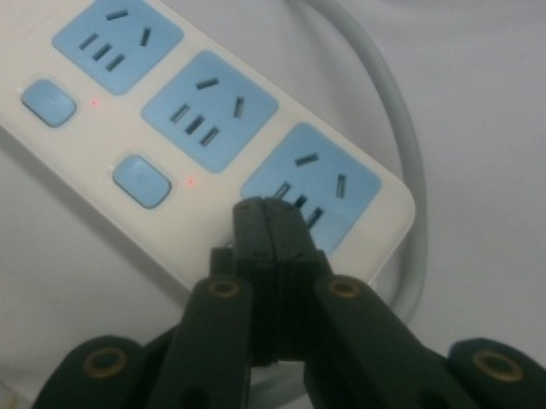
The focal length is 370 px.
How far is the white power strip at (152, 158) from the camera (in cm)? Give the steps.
Actual span ~ 6.9 cm
Opposite edges: (108, 218), (230, 55)
Span in the image = sqrt((230 - 108)**2 + (218 - 55)**2) = 204 px
Distance = focal length * actual span / span in the image = 370 * 6.9 / 204 = 12.5 cm
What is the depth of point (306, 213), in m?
0.115
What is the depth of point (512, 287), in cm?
14.3
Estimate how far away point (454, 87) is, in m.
0.165
